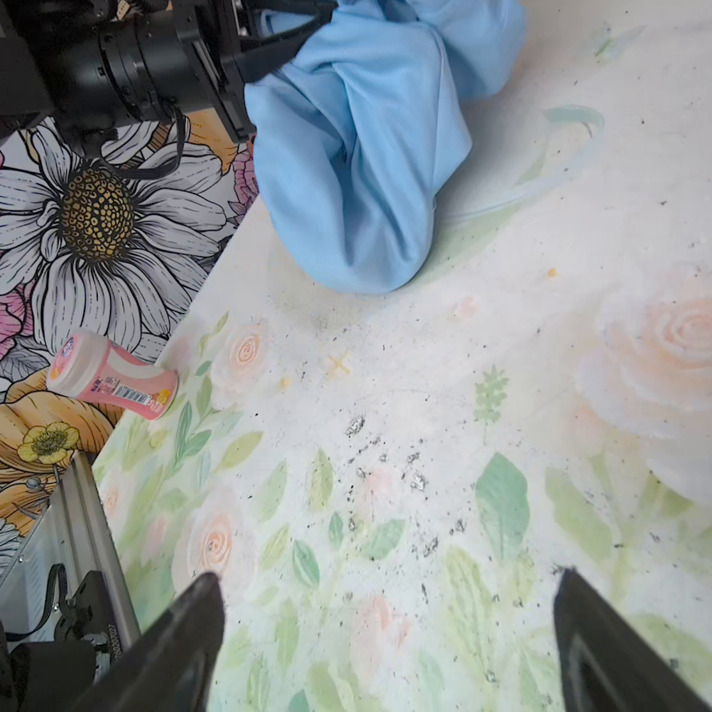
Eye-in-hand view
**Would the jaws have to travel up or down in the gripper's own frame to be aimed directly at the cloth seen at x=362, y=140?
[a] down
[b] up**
b

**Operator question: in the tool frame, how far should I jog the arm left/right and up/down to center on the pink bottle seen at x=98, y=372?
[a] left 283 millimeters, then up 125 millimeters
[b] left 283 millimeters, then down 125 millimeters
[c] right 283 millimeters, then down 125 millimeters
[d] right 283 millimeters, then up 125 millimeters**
b

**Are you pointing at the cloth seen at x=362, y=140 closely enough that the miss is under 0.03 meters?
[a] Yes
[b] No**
b

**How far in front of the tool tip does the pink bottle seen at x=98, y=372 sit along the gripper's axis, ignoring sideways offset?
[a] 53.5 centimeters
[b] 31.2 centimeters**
b

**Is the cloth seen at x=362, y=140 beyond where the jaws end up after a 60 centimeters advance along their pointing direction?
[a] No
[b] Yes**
a

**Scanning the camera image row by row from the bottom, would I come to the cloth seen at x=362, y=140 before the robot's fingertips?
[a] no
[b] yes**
a

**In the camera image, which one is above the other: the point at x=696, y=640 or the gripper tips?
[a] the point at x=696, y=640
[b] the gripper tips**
b

